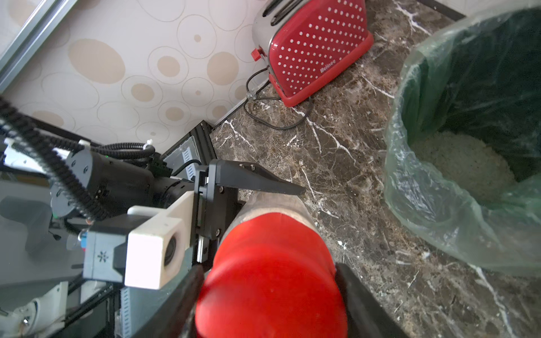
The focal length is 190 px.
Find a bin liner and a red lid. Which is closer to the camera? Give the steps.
Bin liner: pixel (470, 86), depth: about 25.9 cm
Red lid: pixel (271, 293), depth: about 7.1 cm
Comparison: 7.1 < 25.9
Answer: red lid
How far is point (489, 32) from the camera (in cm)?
19.6
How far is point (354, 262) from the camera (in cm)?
39.0
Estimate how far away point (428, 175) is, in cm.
17.3
